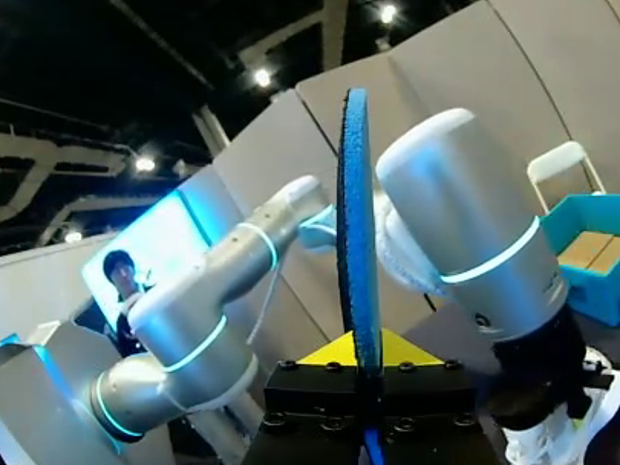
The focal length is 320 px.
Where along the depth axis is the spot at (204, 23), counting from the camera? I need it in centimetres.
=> The spot at (204, 23) sits about 362.9 centimetres away.
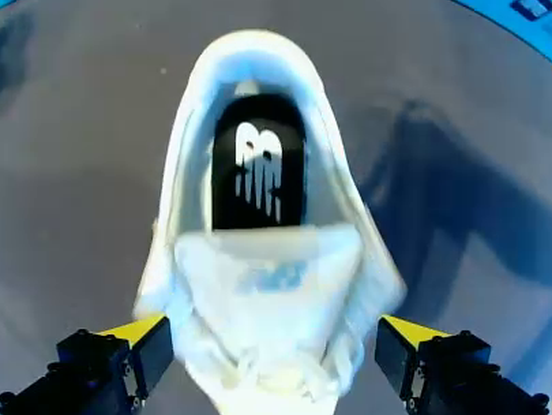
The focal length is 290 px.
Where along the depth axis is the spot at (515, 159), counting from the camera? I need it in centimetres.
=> The spot at (515, 159) sits about 24.0 centimetres away.
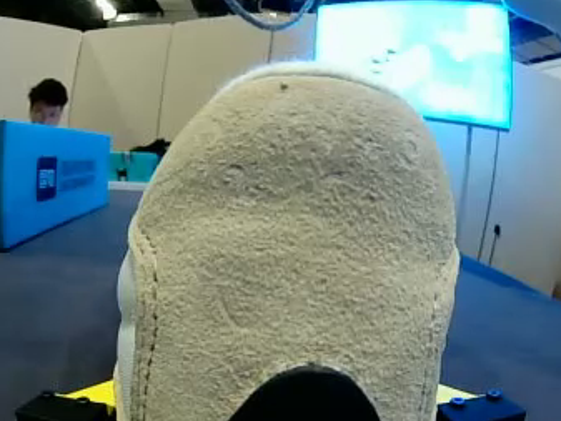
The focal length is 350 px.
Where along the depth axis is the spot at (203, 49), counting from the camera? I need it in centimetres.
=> The spot at (203, 49) sits about 227.1 centimetres away.
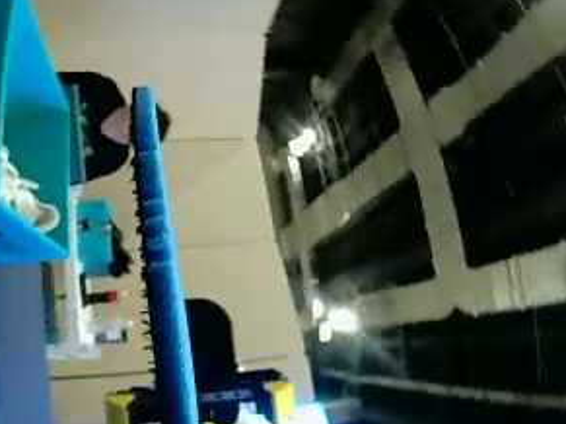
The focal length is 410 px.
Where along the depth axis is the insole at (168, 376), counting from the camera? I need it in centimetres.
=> The insole at (168, 376) sits about 8.0 centimetres away.
